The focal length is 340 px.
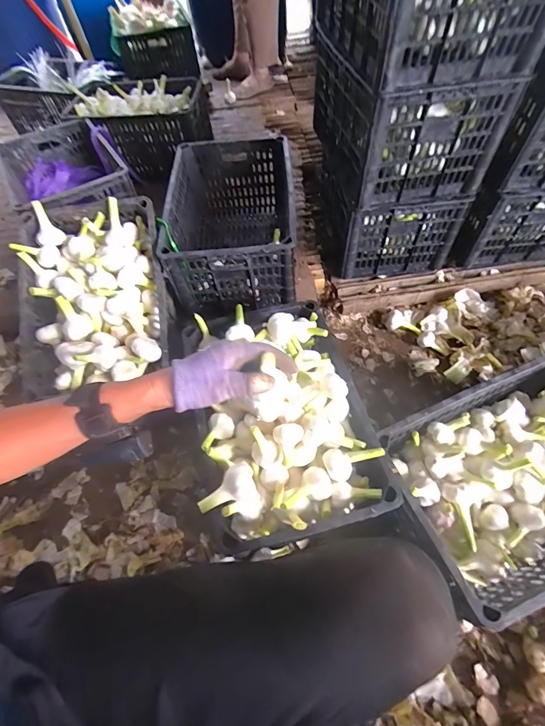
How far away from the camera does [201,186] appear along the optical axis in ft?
3.19

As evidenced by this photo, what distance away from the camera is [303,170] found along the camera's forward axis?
128.0 cm

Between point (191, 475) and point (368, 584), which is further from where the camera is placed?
point (191, 475)

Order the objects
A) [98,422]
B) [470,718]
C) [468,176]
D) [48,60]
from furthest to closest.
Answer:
[48,60], [468,176], [470,718], [98,422]

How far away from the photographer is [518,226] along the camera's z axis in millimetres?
866

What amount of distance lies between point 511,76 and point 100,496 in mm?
1169

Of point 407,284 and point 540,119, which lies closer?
point 540,119

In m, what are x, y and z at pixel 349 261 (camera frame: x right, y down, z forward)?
(0.205, -0.269, 0.900)

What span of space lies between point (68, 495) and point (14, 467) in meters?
0.49

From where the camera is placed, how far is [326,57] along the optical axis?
806 millimetres

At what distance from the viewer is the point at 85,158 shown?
1055mm

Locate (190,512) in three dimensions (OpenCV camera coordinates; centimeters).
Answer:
(-17.5, 32.3, 73.2)

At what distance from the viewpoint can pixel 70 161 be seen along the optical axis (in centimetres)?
105.4

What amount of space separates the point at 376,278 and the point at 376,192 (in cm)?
27.8

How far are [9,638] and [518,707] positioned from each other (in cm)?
76.6

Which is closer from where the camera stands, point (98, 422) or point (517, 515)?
point (98, 422)

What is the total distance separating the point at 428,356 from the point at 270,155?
2.300 feet

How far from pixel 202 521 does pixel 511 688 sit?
23.90 inches

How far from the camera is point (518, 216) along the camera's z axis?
0.84 m

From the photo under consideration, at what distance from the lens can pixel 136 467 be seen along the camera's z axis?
0.79 meters

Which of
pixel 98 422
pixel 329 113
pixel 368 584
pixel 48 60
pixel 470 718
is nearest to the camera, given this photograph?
pixel 368 584

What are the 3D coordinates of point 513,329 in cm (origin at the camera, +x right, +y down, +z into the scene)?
(62.5, -8.6, 87.5)

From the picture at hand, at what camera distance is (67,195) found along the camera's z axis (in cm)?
81.7
